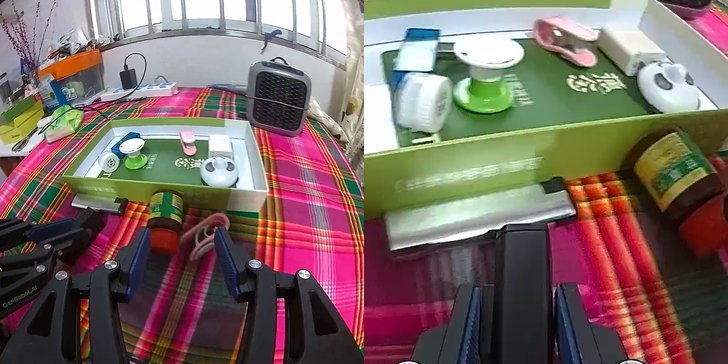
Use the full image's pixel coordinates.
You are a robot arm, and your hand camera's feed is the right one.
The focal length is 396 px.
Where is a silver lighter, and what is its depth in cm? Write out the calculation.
Pixel: (476, 216)
Opposite edges: (387, 235), (570, 198)
Apparent span = √((570 - 387)² + (235 - 198)²) = 187 px
Physical span ≈ 7.4 cm
Depth = focal length × physical span / apparent span = 396 × 7.4 / 187 = 15.7 cm
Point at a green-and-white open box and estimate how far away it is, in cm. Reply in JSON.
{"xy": [450, 167], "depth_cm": 14.5}
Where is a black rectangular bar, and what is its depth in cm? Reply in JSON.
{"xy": [523, 310], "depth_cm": 10.8}
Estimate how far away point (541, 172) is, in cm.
16.6
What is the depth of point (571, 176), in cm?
17.6
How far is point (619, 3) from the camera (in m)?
0.28
